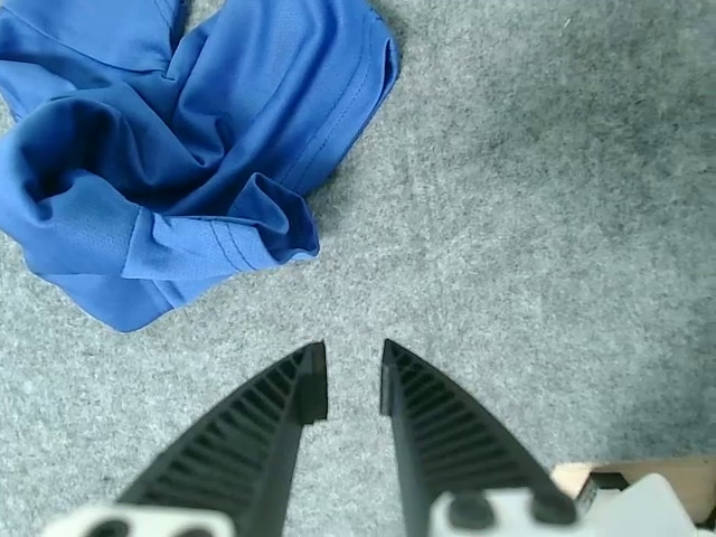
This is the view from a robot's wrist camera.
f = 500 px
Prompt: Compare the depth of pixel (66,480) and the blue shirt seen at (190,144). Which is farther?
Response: pixel (66,480)

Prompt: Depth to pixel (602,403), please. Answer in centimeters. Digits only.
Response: 23.0

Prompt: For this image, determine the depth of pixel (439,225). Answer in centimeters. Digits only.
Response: 24.3

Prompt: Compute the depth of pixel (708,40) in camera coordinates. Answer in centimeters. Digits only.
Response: 20.3

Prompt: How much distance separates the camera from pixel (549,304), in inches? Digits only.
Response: 9.2

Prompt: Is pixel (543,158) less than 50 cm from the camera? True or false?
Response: True

